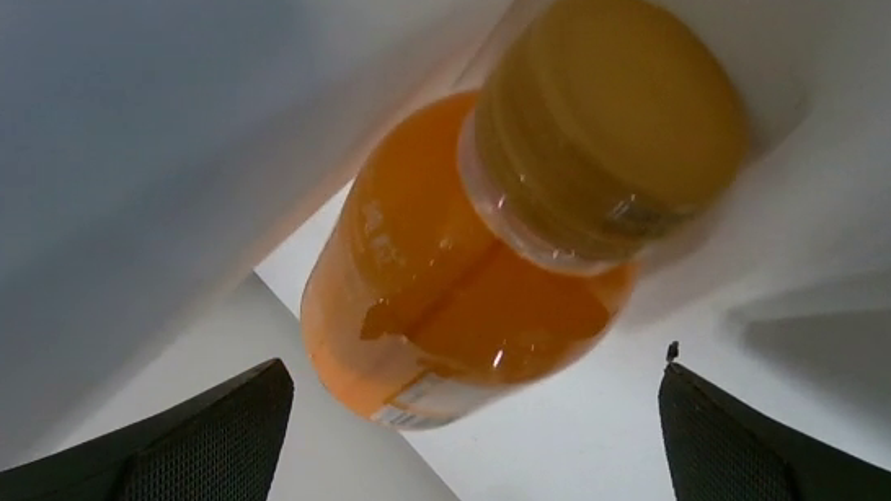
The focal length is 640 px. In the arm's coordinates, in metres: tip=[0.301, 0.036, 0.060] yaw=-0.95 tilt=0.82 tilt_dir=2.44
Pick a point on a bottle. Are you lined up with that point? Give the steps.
Bottle: pixel (474, 268)
Where the gripper would land if lowered straight down: (474, 372)
Error right in the image ≈ -0.002 m
Error up in the image ≈ 0.040 m
Image right, in the arm's axes = (cos(yaw), sin(yaw)) = (cos(-0.95), sin(-0.95)) = (0.582, -0.813)
Image up, in the arm's axes = (-sin(yaw), cos(yaw)) = (0.813, 0.582)
Move = error right · image right + error up · image up = -0.002 · (0.582, -0.813) + 0.040 · (0.813, 0.582) = (0.031, 0.025) m
New position = tip + move = (0.301, 0.036) + (0.031, 0.025) = (0.332, 0.061) m
Length of the move = √(0.031² + 0.025²) = 0.040 m
Lined up (within 0.02 m)? 0.040 ≥ 0.02, so no
